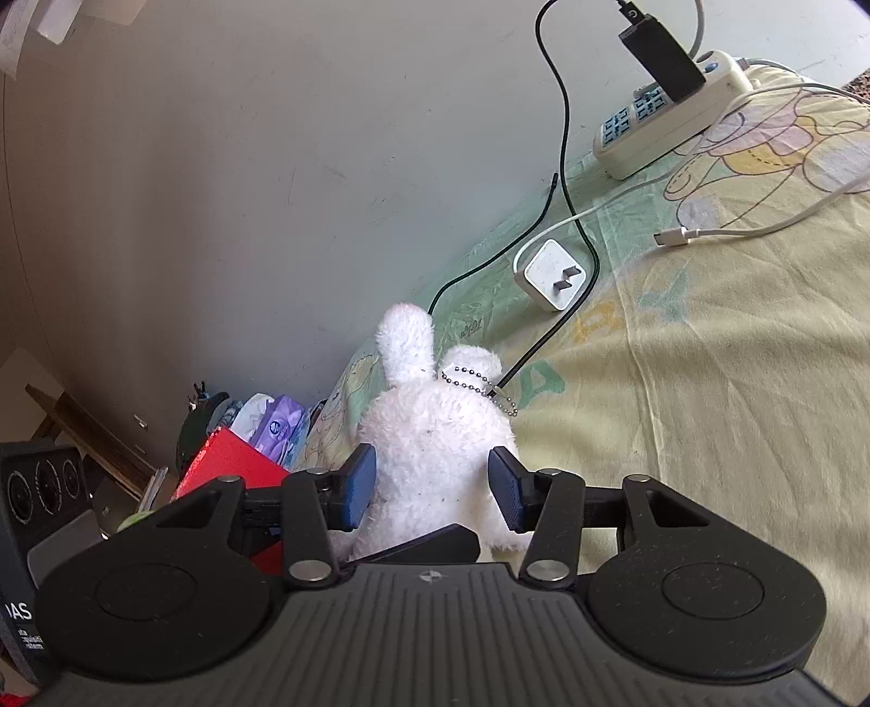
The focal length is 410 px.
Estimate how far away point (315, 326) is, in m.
0.765
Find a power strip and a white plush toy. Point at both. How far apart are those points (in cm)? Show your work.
Power strip: at (647, 128), depth ≈ 25.5 cm
White plush toy: at (433, 430), depth ≈ 15.9 cm
Gap across the image ≈ 27.1 cm
Depth gap = 25.5 - 15.9 = 9.6 cm
Straight-line distance = √(gap across the image² + depth gap²) = √(27.1² + 9.6²) = 28.8 cm
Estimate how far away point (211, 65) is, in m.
0.432
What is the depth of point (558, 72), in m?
0.367
